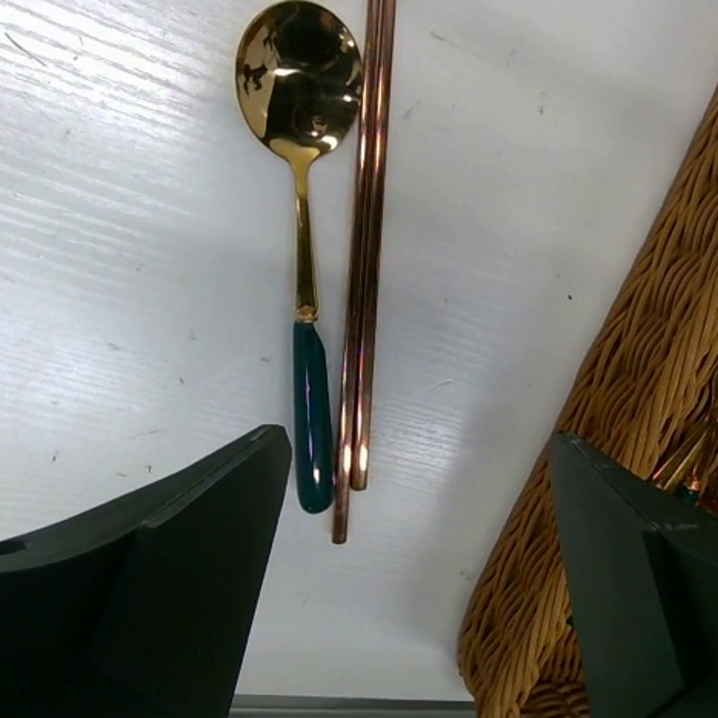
Measured left/right from the fingertips, the teal handle near <312, 423> sits 0.043 meters to the left.
Seen from the wrist camera, the spoon near <300, 68> is offset from the fingertips by 0.034 meters to the left.
From the viewpoint of this photo, the spoon near <300, 68> is 0.170 meters away.
